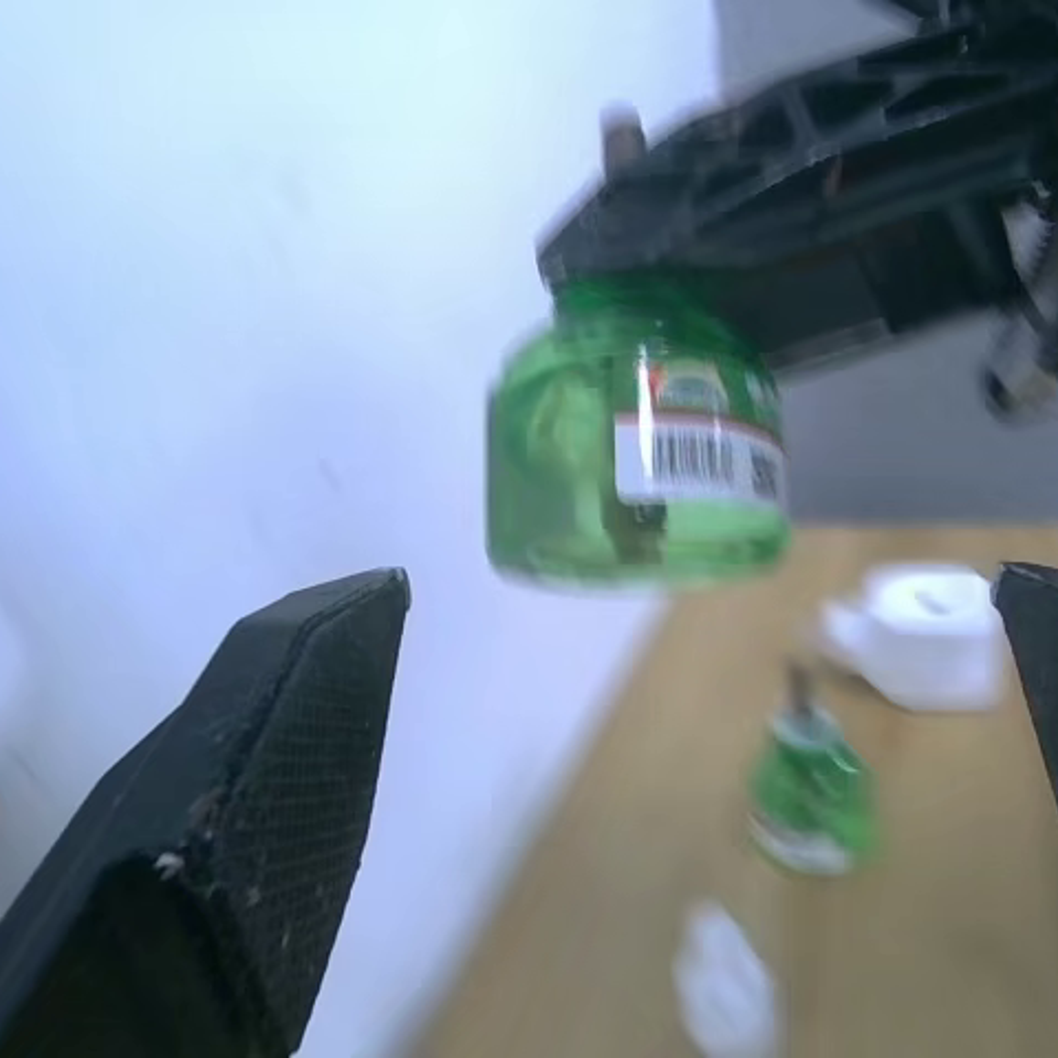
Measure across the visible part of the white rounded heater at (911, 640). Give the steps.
True span ≈ 6.7 cm
Opposite edges: (911, 563), (911, 710)
Span in the image = 710 - 563 = 147 px
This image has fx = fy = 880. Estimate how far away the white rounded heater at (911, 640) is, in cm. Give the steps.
Depth = focal length * true span / span in the image = 880 * 6.7 / 147 = 40.1 cm
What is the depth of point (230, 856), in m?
0.061
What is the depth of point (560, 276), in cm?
11.9
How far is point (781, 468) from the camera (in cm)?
12.5
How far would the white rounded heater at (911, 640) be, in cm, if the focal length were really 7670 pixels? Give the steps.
Depth = focal length * true span / span in the image = 7670 * 6.7 / 147 = 349.6 cm
